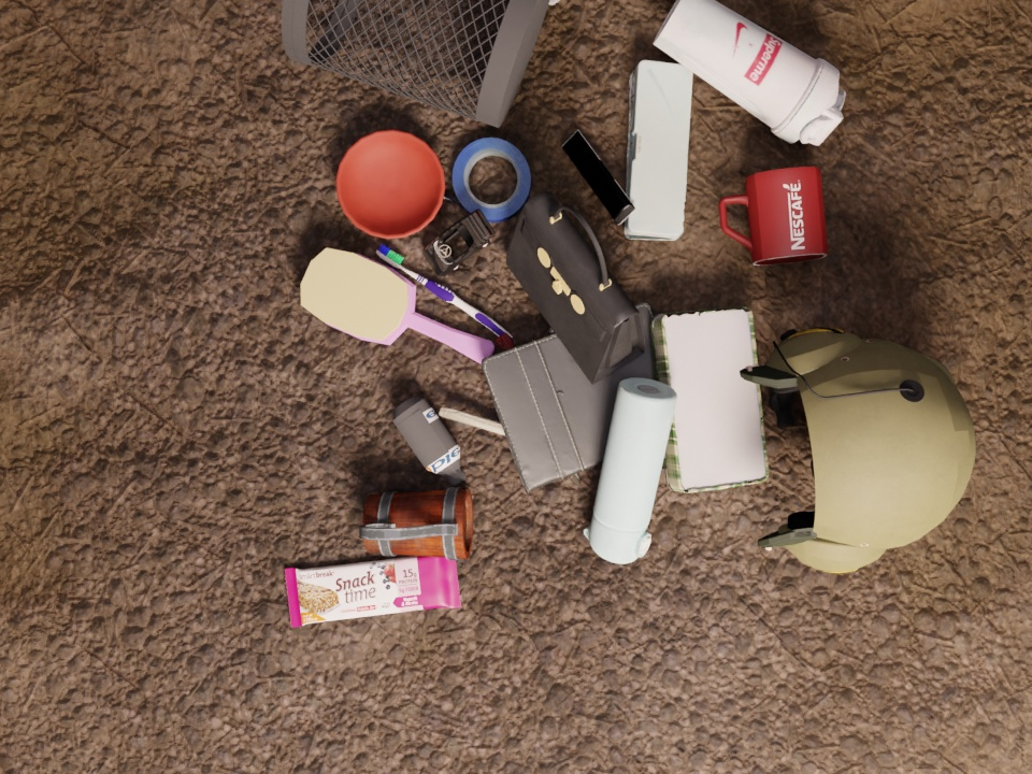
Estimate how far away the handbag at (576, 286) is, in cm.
102.6
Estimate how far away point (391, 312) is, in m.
1.101
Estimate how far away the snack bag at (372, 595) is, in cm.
113.9
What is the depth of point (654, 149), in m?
1.092
